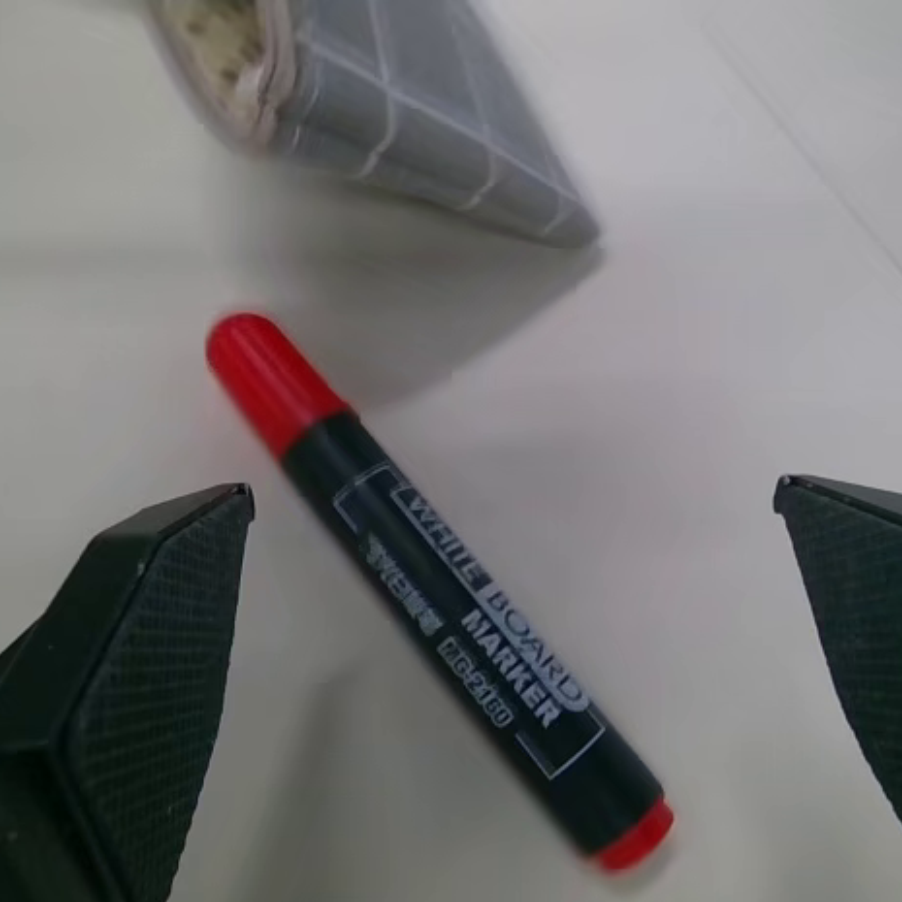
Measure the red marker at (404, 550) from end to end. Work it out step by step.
Actual size ≈ 12.3 cm
Opposite edges: (219, 321), (649, 854)
Size in the image = √((649 − 219)² + (854 − 321)²) = 685 px
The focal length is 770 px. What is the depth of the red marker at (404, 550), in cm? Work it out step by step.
Distance = focal length × actual size ÷ size in the image = 770 × 12.3 ÷ 685 = 13.8 cm
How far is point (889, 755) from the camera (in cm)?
7.7
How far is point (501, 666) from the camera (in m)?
0.13
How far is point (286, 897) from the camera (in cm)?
11.1
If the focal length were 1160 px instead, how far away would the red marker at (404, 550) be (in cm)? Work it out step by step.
Distance = focal length × actual size ÷ size in the image = 1160 × 12.3 ÷ 685 = 20.8 cm
